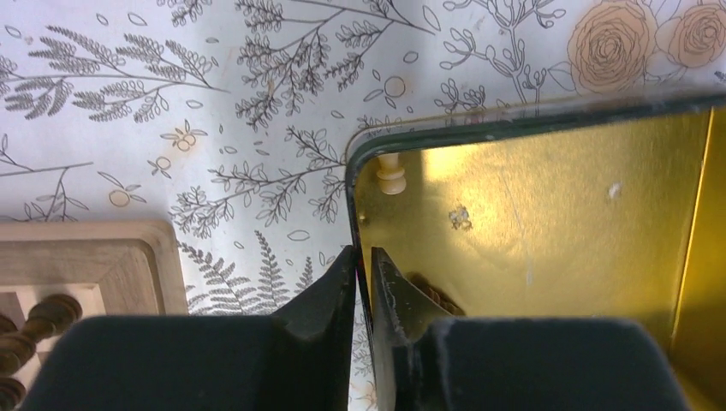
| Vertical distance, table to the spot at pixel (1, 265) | 0.026 m. |
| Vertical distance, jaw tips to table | 0.033 m. |
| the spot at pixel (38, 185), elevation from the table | 0.000 m. |
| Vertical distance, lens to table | 0.168 m. |
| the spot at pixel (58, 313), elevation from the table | 0.034 m. |
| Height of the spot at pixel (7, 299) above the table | 0.026 m. |
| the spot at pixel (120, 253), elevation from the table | 0.025 m. |
